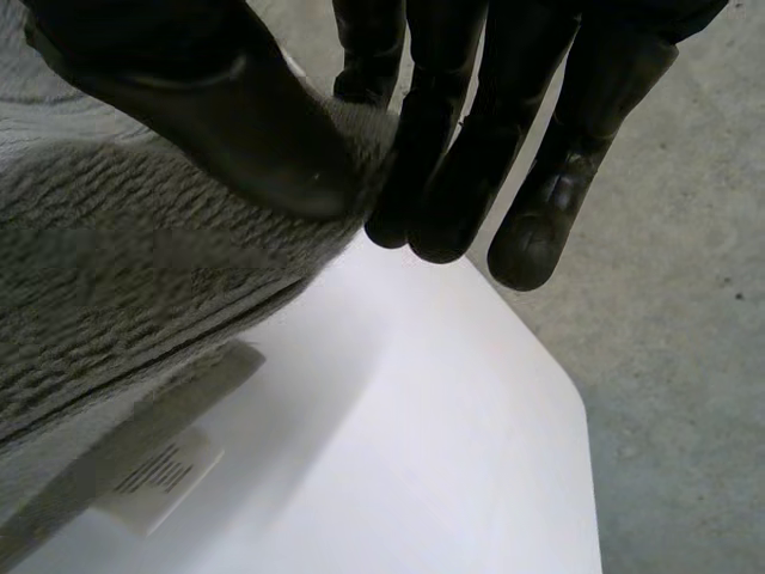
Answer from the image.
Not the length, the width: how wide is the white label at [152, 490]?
Approximately 0.020 m.
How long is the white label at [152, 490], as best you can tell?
Best guess, 0.042 m.
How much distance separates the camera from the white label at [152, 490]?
Around 0.170 m.
